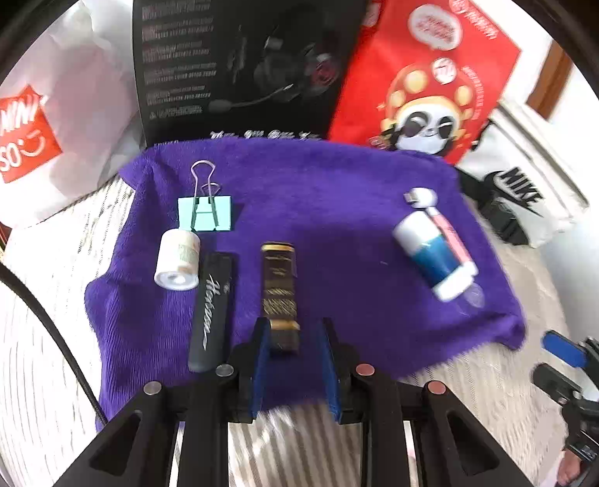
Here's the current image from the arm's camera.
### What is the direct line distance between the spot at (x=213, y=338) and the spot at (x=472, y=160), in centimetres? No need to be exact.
42cm

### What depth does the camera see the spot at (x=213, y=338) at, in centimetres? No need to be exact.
12cm

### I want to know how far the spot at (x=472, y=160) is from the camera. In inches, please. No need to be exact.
12in

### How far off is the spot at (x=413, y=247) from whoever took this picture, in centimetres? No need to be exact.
18cm

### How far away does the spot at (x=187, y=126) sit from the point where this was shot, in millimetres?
206mm

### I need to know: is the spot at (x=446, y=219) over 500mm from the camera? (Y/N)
N

